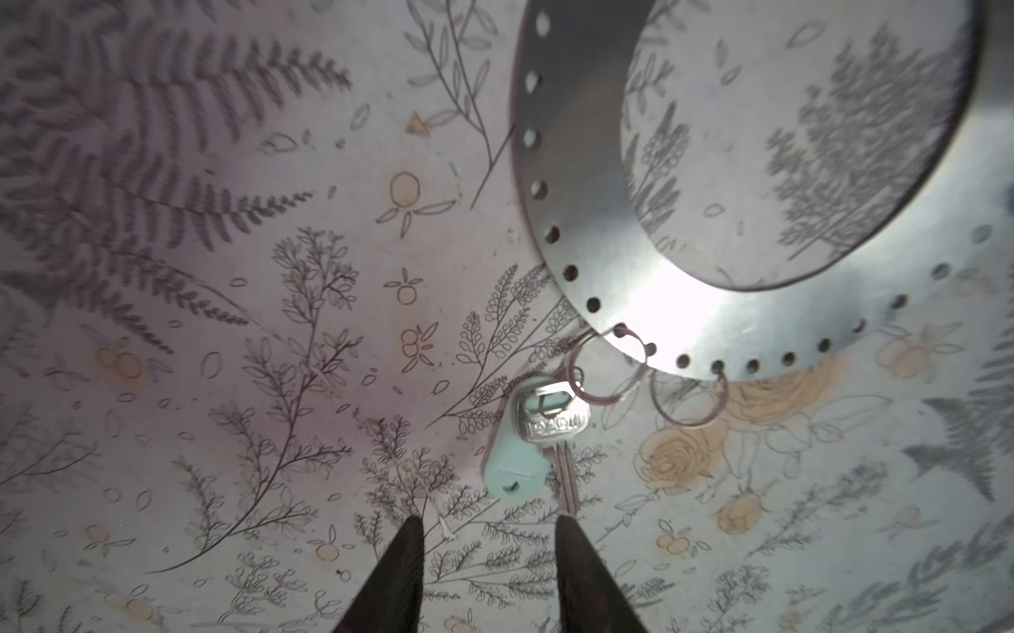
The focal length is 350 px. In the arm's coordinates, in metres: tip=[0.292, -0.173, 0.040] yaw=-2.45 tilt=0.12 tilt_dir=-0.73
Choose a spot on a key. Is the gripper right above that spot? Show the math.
Key: at (552, 423)
Spot straight below the gripper: (490, 451)
Error right in the picture: about 0.022 m
Error up in the picture: about 0.012 m
Picture right, in the arm's axes = (cos(yaw), sin(yaw)) = (cos(-2.45), sin(-2.45)) = (-0.770, -0.638)
Picture up, in the arm's axes = (-sin(yaw), cos(yaw)) = (0.638, -0.770)
Move = error right * picture right + error up * picture up = 0.022 * (-0.770, -0.638) + 0.012 * (0.638, -0.770) = (-0.009, -0.023) m
Target = tip + move = (0.292, -0.173) + (-0.009, -0.023) = (0.283, -0.196) m
Length of the move = sqrt((-0.009)^2 + (-0.023)^2) = 0.025 m
Lined up (within 0.02 m)? 0.025 >= 0.02, so no
